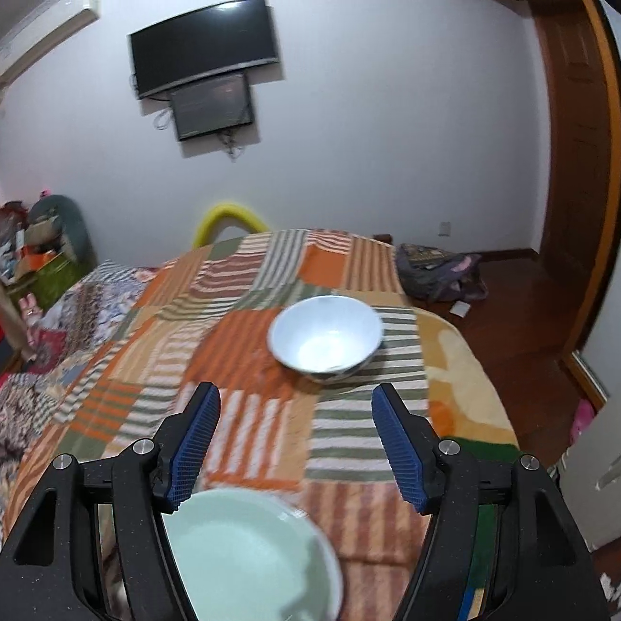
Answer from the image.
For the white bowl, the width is 14.4 cm.
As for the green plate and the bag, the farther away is the bag.
